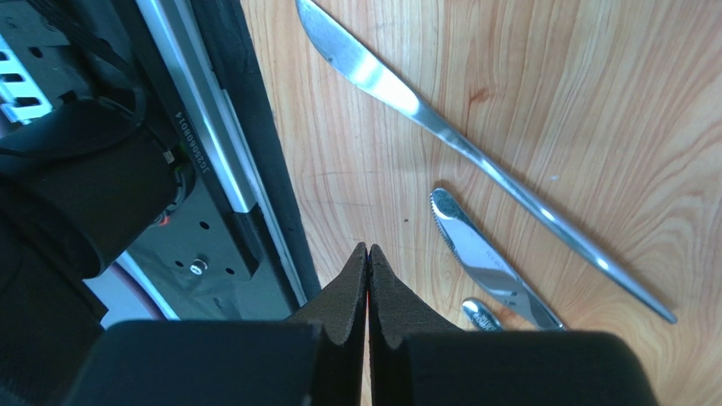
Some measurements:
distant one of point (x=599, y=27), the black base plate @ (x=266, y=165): the black base plate @ (x=266, y=165)
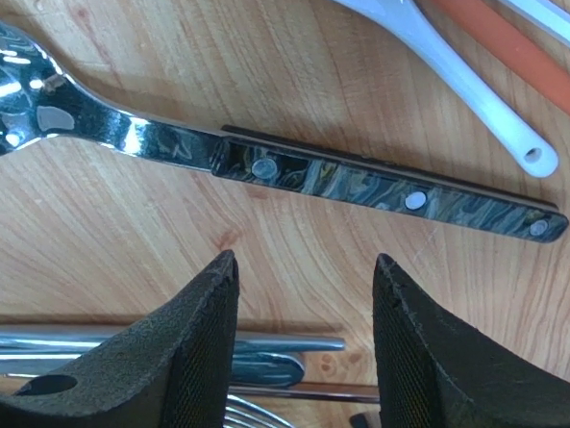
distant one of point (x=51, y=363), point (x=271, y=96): point (x=51, y=363)
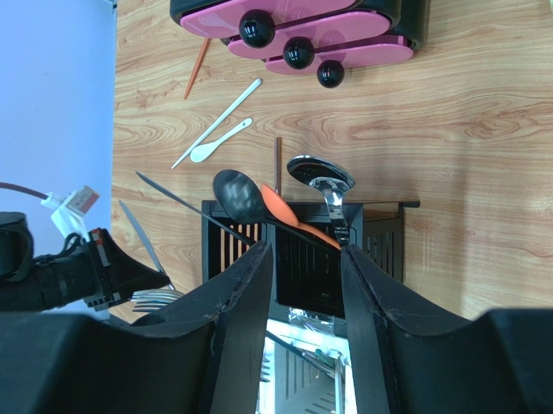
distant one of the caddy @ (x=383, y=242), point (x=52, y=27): point (x=52, y=27)
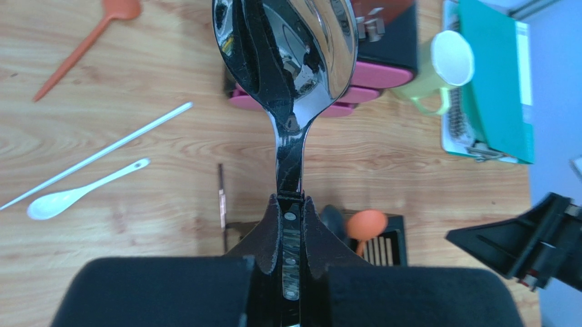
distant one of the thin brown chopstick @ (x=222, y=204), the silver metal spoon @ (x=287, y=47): the thin brown chopstick
